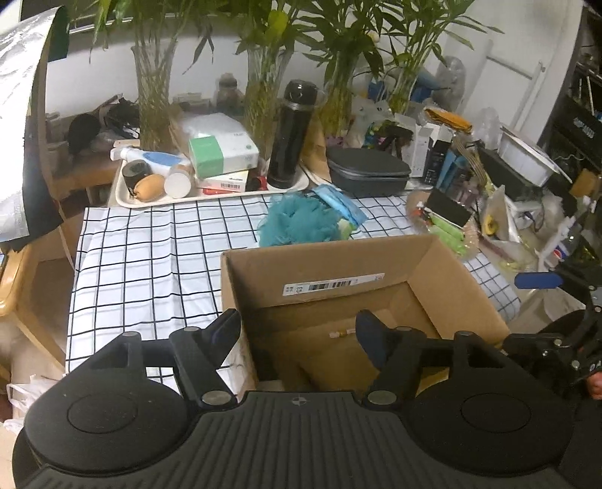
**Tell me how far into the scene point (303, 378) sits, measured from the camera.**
33 centimeters

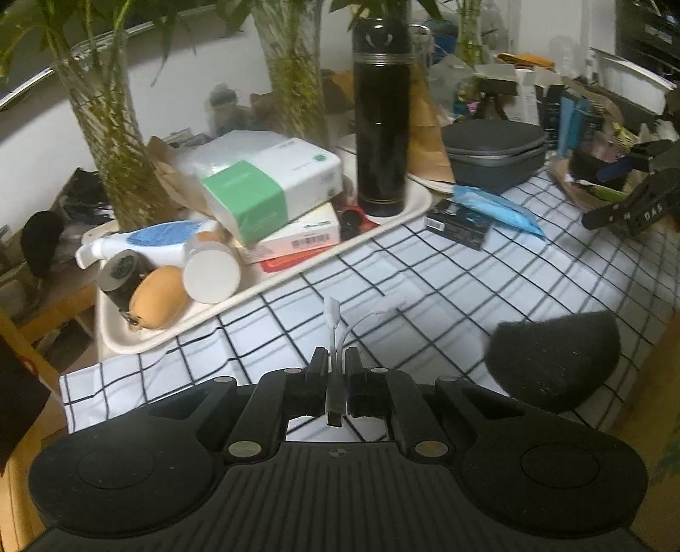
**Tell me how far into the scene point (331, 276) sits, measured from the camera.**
32 centimeters

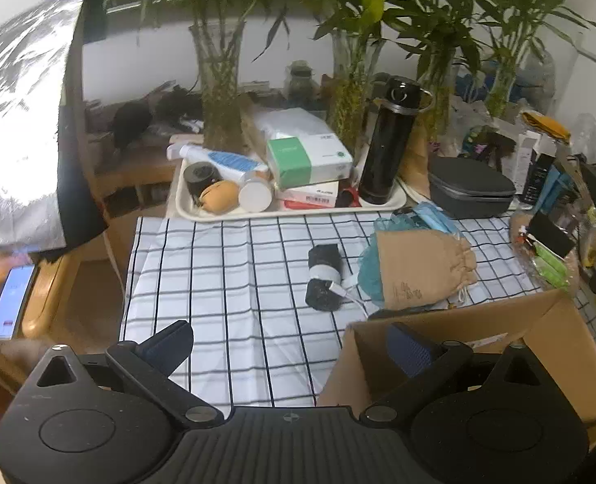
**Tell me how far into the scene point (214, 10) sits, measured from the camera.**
39 centimeters

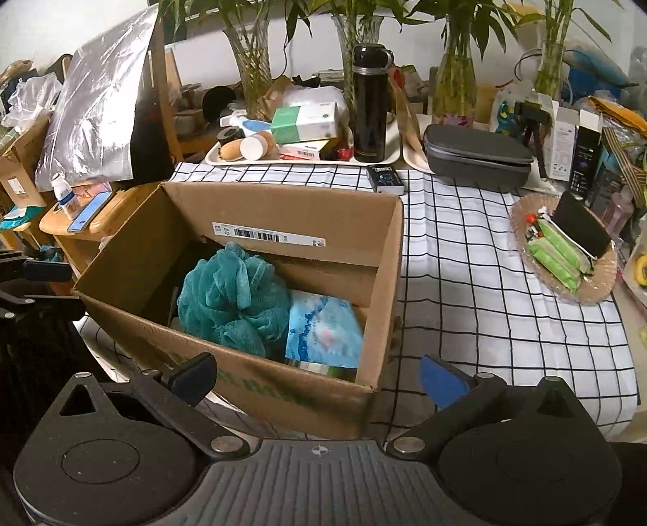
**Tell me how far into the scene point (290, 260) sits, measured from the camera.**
34 centimeters

